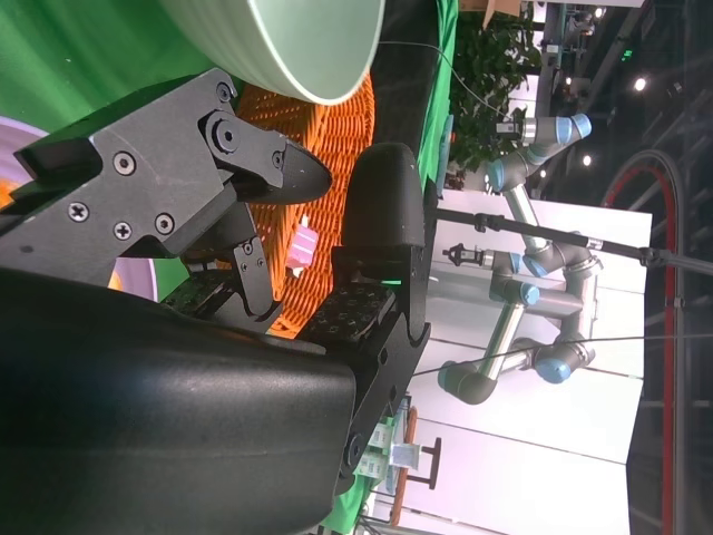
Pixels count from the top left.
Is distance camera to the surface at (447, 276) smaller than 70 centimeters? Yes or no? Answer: No
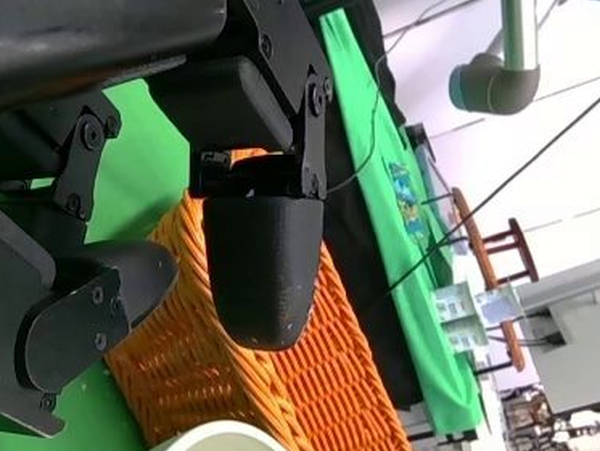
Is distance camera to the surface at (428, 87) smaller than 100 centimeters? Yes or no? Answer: No
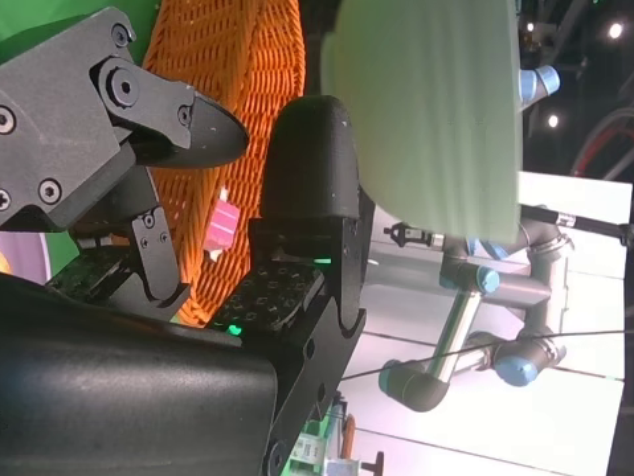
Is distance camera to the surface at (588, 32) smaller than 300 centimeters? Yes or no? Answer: No
